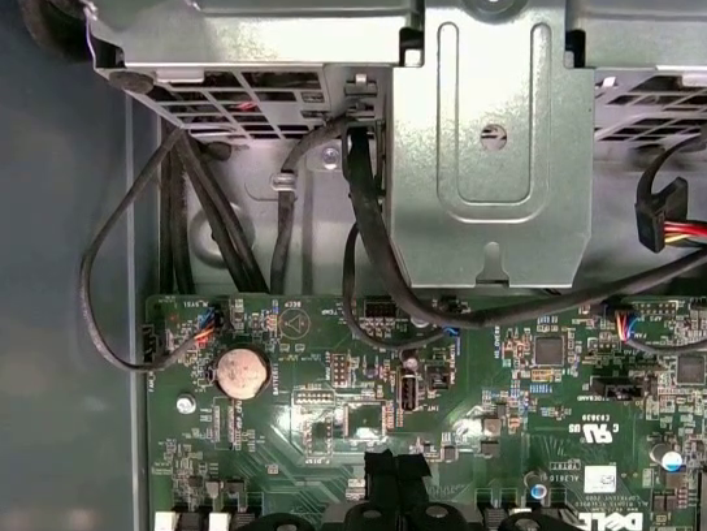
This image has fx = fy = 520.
How far away from the viewer does the motherboard @ column 338, row 384 sit? In millimetres, please. Use a full sentence.
Relative to the camera, the motherboard @ column 338, row 384 sits at a depth of 206 millimeters.
How far back from the lens is the surface at column 558, row 263? In millimetres, please. Use a full sentence.
The distance between the camera and the surface at column 558, row 263 comes out to 122 millimeters.
Roughly how far is the motherboard @ column 338, row 384 from the surface at column 338, row 475 in the actual scene? In millimetres, please. Use a full sentence.
The Euclidean distance from the motherboard @ column 338, row 384 to the surface at column 338, row 475 measures 38 millimeters.
Need depth of the surface at column 525, row 152 from the camera. In millimetres, please. Use a full sentence.
Along the camera's viewing axis, the surface at column 525, row 152 is 121 millimeters out.
Find the distance between the surface at column 464, row 453 and the camera. In millimetres, please. Use a full sentence.
The estimated depth of the surface at column 464, row 453 from the camera is 206 millimeters.
Need depth of the surface at column 154, row 210 from the camera. In millimetres, please. Use a full sentence.
From where the picture was taken, the surface at column 154, row 210 is about 217 millimeters away.
Give me the range from the camera to the surface at column 580, row 381. In millimetres, please. Use a full sentence.
The range from the camera to the surface at column 580, row 381 is 205 millimeters.
How far into the scene is the surface at column 338, row 475, counting from the camera? In millimetres, please. Use a full sentence.
The camera sees the surface at column 338, row 475 at a depth of 208 millimeters.
